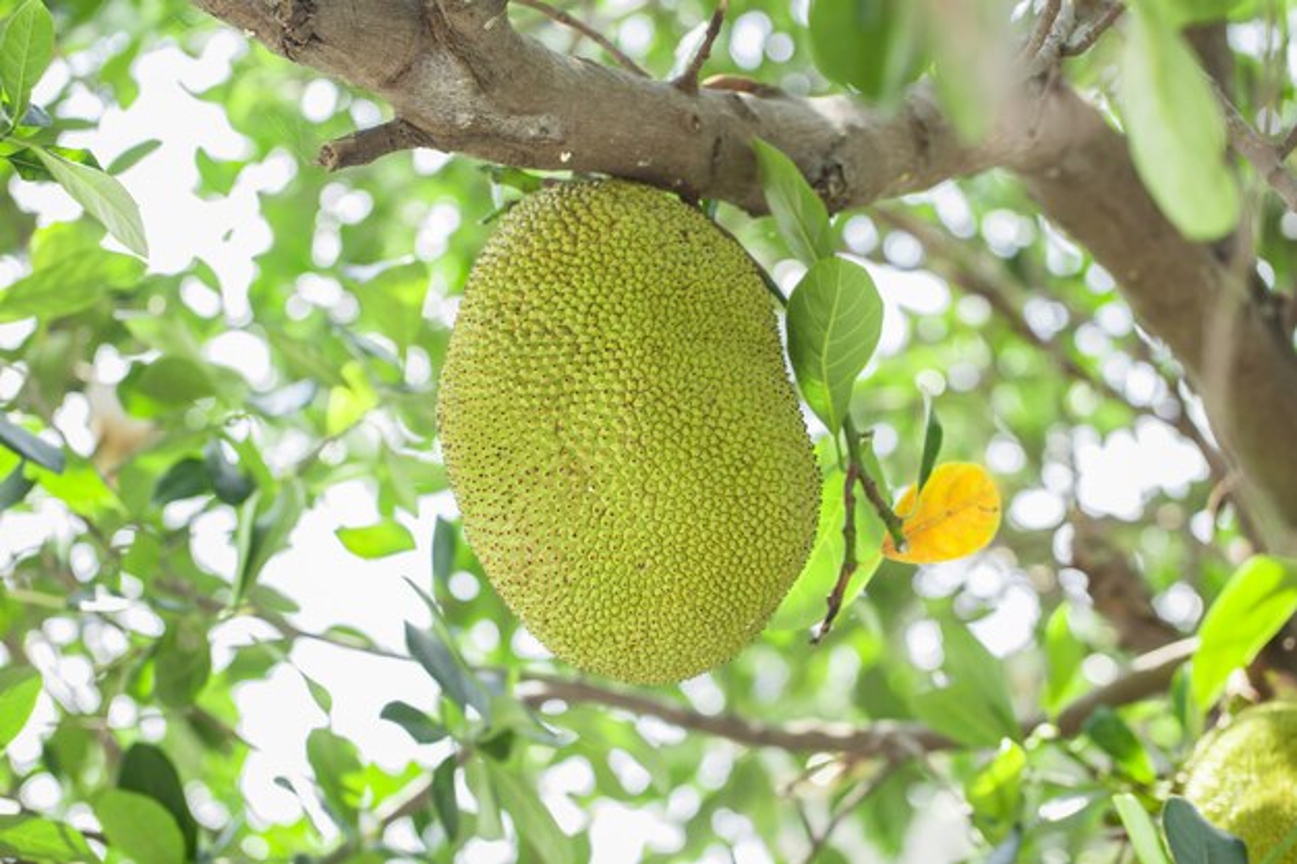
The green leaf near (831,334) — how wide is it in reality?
0.2 ft
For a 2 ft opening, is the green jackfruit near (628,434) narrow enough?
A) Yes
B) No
A
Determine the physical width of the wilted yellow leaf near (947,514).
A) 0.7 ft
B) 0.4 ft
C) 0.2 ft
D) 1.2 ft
C
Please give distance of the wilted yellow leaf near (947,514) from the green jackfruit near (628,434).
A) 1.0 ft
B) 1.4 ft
A
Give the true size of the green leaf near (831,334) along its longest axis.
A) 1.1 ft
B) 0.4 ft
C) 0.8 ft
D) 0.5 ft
B
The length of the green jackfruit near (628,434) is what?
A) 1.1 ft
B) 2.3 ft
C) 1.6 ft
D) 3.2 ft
A
